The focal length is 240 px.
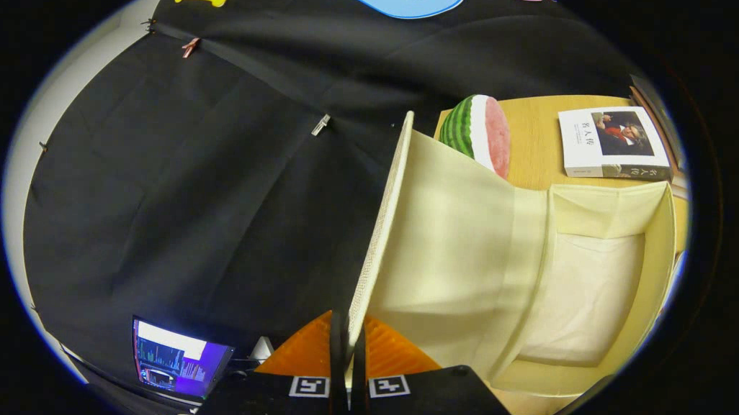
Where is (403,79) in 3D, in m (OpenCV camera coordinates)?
(0.125, -0.497, 0.685)

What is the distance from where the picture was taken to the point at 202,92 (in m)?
0.626

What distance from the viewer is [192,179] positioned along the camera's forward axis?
633 millimetres

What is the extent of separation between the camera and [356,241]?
100.8cm

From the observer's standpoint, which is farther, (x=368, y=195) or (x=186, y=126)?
(x=368, y=195)

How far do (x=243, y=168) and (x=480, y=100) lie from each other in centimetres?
76.8

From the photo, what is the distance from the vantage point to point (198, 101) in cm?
62.2

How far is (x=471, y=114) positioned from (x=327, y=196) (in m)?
0.664

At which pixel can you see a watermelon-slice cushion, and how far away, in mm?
(480, 134), 404 mm

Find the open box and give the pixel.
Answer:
(656,267)

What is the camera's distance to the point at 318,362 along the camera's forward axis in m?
0.080

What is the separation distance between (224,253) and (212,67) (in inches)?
33.99

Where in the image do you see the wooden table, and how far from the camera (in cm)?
(537, 144), 41.7 cm

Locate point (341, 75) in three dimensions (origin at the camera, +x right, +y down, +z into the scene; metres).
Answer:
(-0.089, -0.561, 0.738)

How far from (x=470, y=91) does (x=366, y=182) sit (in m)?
0.624

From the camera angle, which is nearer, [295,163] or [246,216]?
[246,216]

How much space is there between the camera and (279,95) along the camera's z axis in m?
0.812

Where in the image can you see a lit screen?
(177, 364)

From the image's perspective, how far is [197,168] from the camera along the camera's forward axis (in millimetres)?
643

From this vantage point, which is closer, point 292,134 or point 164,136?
point 164,136

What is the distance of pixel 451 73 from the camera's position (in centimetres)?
58.6

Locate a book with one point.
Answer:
[613, 144]
